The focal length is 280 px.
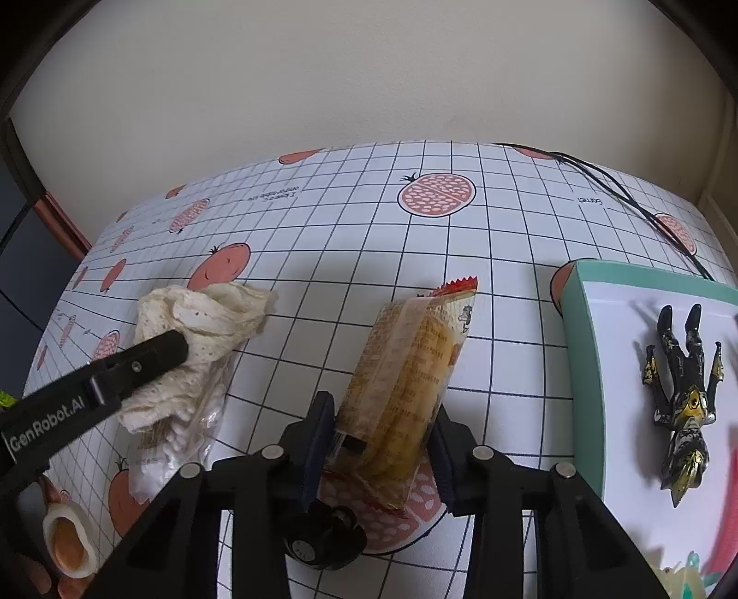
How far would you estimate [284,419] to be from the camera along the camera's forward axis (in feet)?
0.453

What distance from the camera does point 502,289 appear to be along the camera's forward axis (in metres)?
0.153

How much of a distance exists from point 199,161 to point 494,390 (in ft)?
1.986

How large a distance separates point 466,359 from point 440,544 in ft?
0.298

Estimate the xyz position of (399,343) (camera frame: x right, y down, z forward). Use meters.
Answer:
(0.010, 0.007, 0.109)

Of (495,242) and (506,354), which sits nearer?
(506,354)

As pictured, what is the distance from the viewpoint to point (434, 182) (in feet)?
0.721

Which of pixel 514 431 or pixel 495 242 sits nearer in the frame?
pixel 514 431

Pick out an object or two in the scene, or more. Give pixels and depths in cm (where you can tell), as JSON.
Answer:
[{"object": "teal-rimmed white tray", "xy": [577, 332], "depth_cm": 11.4}, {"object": "orange snack packet", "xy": [406, 369], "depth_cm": 10.1}, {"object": "black cable", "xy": [623, 198]}, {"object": "black toy car", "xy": [323, 539], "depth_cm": 7.7}]

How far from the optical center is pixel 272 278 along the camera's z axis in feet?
0.639

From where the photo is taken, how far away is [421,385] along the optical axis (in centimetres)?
9.8

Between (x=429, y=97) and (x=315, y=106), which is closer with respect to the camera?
(x=429, y=97)

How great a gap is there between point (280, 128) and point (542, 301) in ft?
1.402

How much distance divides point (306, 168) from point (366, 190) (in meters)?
0.105

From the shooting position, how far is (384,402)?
0.324 feet

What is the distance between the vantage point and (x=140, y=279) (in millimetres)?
255

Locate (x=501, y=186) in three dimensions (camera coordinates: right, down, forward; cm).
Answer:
(10.9, -11.9, 20.4)

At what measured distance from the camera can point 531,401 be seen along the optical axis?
11.8 centimetres
